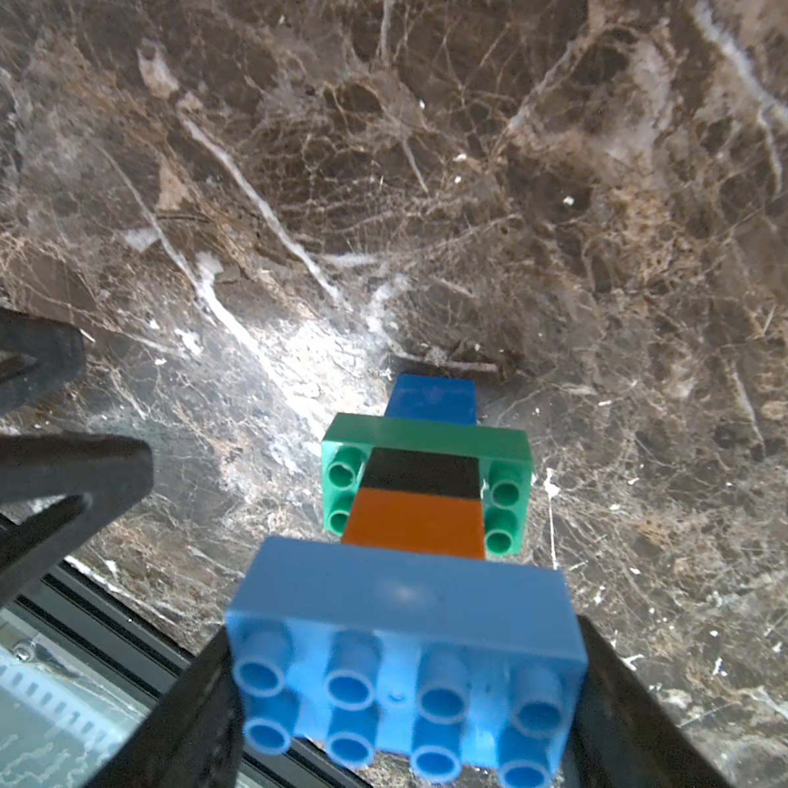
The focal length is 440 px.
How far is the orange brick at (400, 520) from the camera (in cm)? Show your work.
True size: about 3.1 cm
Opposite edges: (350, 515), (483, 530)
Apparent size = sqrt((483 - 350)^2 + (530 - 515)^2) = 134 px
Distance from the camera = focal length * true size / apparent size = 440 * 3.1 / 134 = 10.2 cm
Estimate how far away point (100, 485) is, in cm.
10.4
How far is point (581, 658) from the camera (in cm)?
7.4
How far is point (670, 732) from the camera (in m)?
0.06
